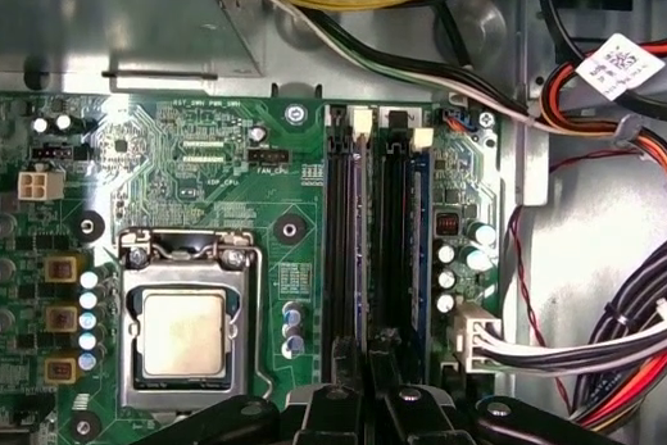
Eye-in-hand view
Estimate the camera's range to the green motherboard seen at <60, 198>. I need it in cm. Digits only.
18.8

need width of the square silver processor socket seen at <181, 343>
I need it in cm. Digits only.
3.0

Calculate the distance from the square silver processor socket seen at <181, 343> to the green motherboard seen at <60, 198>. I need it in cm. Digits only.
7.0

